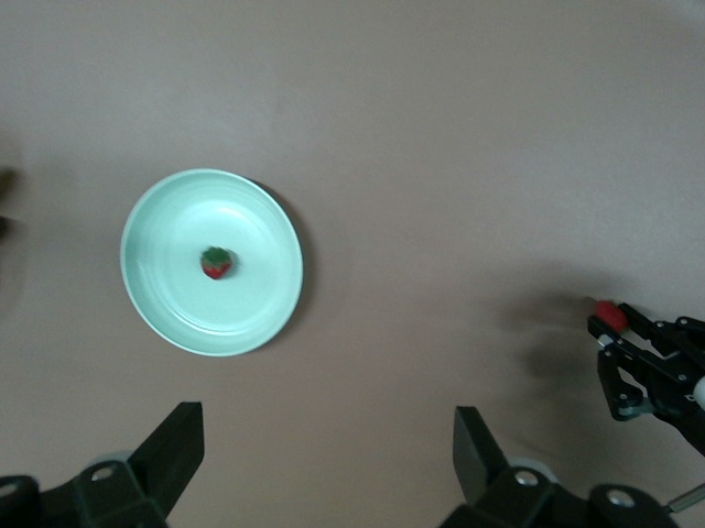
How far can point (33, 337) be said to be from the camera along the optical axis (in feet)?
1.68

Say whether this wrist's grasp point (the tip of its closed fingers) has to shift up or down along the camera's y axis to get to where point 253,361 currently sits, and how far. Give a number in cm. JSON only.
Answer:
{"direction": "down", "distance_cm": 4.3}

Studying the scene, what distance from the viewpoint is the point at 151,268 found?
47.1 centimetres

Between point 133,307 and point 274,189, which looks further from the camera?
point 133,307

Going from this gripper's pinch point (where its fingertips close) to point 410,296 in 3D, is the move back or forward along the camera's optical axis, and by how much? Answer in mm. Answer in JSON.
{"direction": "forward", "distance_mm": 290}

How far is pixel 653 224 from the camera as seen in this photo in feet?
1.37

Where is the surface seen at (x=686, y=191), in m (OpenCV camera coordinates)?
(0.321, -0.075, 0.411)

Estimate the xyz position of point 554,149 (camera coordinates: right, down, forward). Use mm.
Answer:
(195, -118, 417)

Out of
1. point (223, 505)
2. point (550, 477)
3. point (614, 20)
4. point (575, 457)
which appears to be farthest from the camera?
point (223, 505)

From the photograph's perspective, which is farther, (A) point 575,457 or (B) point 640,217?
(A) point 575,457

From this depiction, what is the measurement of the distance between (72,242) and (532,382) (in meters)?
0.54

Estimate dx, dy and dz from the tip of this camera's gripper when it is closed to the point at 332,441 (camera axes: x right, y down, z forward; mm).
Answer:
(-17, 138, 327)

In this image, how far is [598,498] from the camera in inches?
3.80

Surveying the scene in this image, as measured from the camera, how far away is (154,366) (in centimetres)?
50.2

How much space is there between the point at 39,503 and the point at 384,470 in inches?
17.38

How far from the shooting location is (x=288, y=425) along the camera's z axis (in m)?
0.49

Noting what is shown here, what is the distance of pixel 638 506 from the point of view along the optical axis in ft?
0.30

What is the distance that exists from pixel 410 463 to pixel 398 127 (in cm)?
37.1

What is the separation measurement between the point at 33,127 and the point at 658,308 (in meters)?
0.69

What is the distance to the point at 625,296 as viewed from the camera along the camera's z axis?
43.2 centimetres

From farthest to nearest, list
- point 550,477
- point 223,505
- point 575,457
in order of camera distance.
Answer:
point 223,505, point 575,457, point 550,477

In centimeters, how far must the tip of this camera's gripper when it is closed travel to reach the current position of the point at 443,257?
30.7

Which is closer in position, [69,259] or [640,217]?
[640,217]

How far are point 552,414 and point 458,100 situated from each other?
34.4 centimetres

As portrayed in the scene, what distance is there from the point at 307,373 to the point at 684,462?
1.363 ft

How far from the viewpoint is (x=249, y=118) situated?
443 millimetres

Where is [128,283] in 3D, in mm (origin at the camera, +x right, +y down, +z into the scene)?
(-247, 16, 460)
